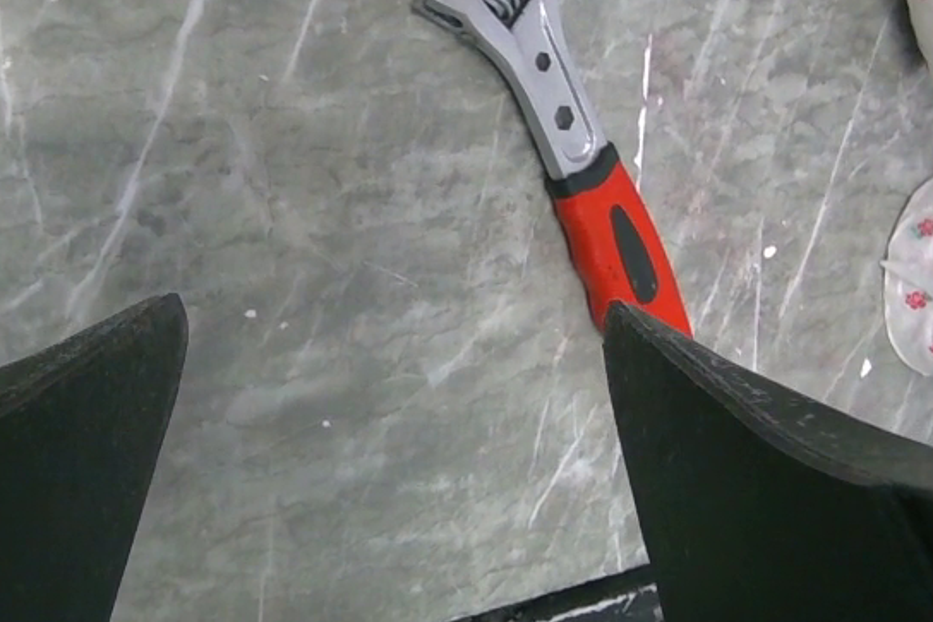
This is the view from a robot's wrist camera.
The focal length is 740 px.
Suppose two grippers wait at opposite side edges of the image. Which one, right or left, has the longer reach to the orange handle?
left
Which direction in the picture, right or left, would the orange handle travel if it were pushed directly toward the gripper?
left
